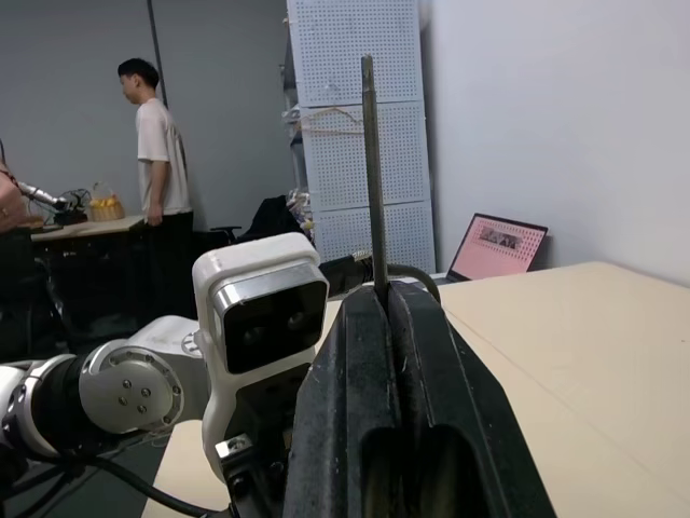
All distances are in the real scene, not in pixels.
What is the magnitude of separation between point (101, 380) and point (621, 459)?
0.389m

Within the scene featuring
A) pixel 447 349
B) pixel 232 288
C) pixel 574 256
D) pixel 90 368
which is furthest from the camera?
pixel 574 256

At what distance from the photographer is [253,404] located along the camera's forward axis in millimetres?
165

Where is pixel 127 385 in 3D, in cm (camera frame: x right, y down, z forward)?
(-11.7, 6.9, 23.3)

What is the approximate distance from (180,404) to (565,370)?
0.426 m

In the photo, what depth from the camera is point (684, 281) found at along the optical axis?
710 mm

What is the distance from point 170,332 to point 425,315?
21.1cm

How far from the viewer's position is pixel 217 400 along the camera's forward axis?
0.532 feet

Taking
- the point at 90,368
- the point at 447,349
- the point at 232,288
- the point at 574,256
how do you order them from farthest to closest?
the point at 574,256 > the point at 90,368 > the point at 232,288 > the point at 447,349

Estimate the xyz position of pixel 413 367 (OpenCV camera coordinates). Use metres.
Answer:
(0.012, 0.017, 0.068)

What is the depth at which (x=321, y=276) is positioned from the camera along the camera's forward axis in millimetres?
150

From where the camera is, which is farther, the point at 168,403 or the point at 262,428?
the point at 168,403

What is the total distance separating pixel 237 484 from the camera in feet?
0.525

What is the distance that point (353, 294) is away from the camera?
8.5 cm

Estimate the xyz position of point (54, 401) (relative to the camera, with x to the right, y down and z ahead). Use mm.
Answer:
(-159, 79, 235)

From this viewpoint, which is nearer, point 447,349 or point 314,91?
point 447,349

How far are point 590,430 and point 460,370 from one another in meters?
0.400

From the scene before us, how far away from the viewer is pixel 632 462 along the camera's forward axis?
0.338 m

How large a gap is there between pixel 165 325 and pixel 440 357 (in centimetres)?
22.6

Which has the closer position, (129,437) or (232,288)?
(232,288)

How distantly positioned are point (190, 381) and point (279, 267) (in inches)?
5.16

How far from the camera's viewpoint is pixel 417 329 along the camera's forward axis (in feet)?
0.240

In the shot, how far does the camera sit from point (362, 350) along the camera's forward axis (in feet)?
0.230
